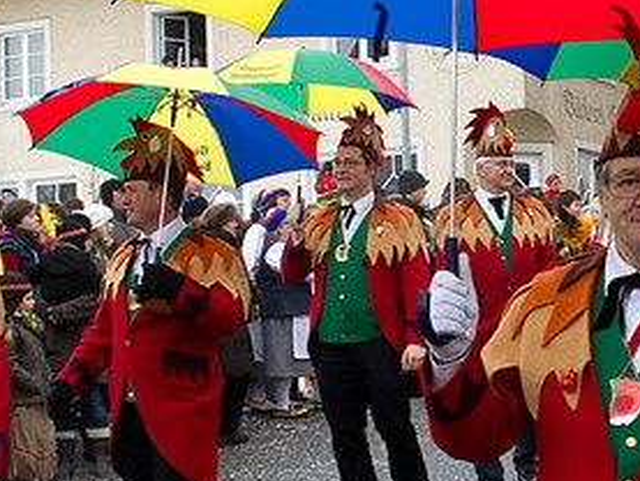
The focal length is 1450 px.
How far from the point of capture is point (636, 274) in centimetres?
330

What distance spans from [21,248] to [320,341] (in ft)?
12.2

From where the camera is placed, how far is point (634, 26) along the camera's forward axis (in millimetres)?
3292

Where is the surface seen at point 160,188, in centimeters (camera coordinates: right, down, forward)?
(-69, -23, 631)

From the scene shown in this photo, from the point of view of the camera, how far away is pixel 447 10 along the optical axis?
4375 millimetres

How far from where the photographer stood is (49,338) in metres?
10.2

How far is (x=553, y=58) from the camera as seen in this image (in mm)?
5609

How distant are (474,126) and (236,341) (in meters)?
3.91

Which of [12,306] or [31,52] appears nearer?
[12,306]

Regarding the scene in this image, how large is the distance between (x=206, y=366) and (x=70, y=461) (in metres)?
4.19

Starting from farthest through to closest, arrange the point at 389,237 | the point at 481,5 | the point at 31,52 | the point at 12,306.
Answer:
the point at 31,52 → the point at 12,306 → the point at 389,237 → the point at 481,5

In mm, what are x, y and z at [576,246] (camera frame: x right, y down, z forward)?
(2385, 54, 13451)

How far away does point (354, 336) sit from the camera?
300 inches

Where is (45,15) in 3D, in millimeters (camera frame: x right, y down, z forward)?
(-4624, -3789, 24428)

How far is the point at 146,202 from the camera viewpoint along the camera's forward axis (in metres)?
6.30

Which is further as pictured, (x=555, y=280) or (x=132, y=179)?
(x=132, y=179)

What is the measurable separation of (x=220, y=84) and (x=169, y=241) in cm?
76

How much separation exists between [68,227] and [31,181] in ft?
48.5

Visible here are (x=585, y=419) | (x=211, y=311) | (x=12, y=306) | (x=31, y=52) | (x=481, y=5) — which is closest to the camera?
(x=585, y=419)

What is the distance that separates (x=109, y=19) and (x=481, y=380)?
21242 millimetres

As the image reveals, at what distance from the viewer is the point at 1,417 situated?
4784mm

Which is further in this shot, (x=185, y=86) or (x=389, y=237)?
(x=389, y=237)

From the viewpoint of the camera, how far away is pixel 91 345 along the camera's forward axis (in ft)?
21.0
